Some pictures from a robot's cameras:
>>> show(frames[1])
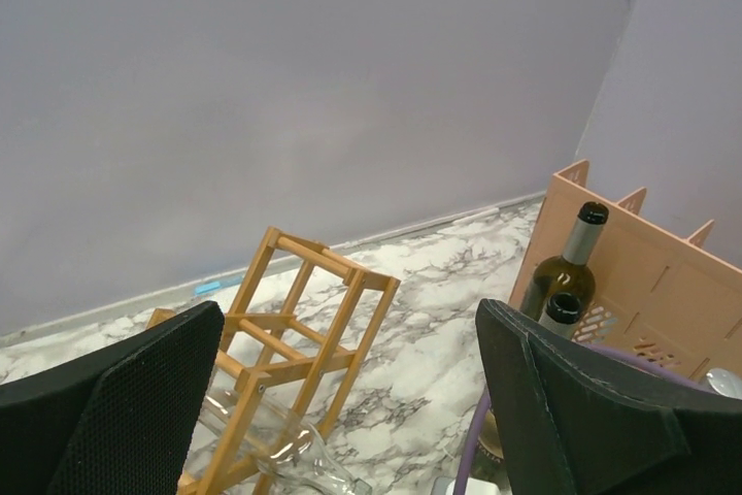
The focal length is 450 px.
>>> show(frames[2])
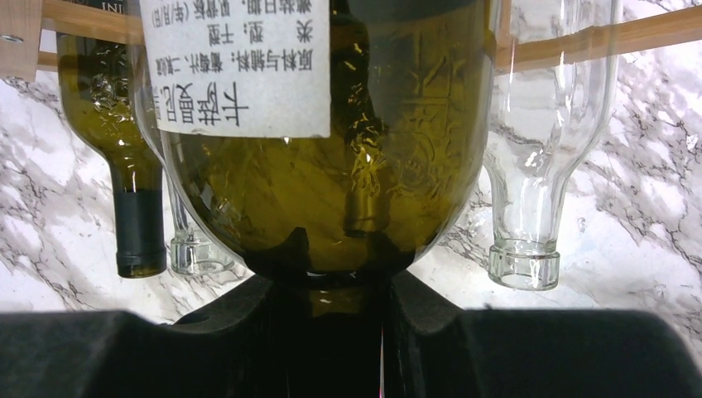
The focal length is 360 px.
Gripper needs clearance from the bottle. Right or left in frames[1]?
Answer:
left
